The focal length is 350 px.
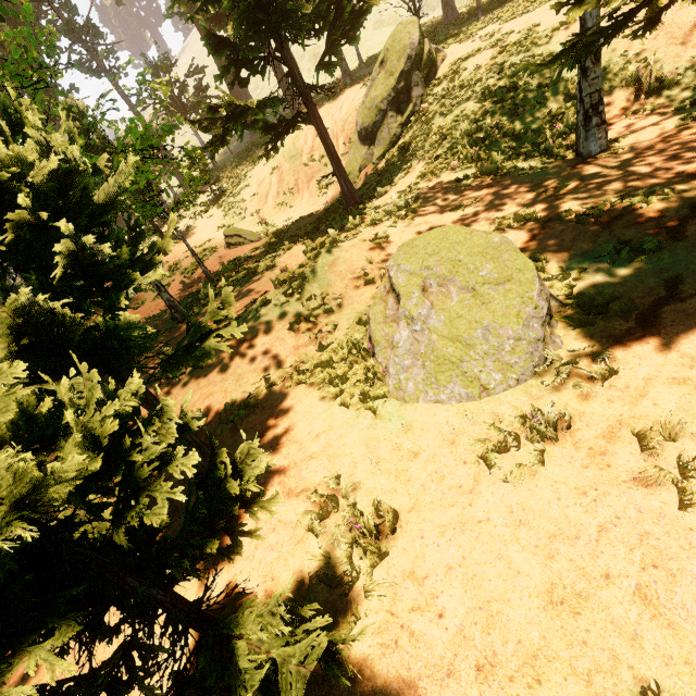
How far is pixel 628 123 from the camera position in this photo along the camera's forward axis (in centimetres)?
927

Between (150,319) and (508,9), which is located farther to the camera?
(508,9)

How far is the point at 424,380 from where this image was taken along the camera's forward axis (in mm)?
4676

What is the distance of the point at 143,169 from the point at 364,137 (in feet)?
37.0

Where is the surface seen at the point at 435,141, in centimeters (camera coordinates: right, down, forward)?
(322, -757, 1279)

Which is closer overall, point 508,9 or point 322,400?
point 322,400

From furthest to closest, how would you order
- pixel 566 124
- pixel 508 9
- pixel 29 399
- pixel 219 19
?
pixel 219 19
pixel 508 9
pixel 566 124
pixel 29 399

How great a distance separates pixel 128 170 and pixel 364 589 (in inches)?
177

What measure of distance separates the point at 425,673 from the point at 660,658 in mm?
1458

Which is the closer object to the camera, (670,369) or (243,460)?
(243,460)

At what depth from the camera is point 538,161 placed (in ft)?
31.4

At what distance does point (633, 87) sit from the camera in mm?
9945

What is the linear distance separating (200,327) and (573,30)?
15.5 m

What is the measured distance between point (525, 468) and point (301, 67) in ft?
178

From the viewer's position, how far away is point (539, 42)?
39.6ft

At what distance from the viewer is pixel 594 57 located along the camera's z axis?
25.1 ft

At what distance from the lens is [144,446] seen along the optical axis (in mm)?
1737

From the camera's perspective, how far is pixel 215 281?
537 inches

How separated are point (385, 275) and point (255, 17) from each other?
9216 millimetres

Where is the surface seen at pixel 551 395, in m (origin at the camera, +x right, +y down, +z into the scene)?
(2.29, 0.53, 3.91)

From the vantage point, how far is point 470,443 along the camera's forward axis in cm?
377

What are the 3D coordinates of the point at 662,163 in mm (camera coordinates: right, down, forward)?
(6343, -3714, 7012)

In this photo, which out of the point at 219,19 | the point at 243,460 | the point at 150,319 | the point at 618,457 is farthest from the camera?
the point at 219,19
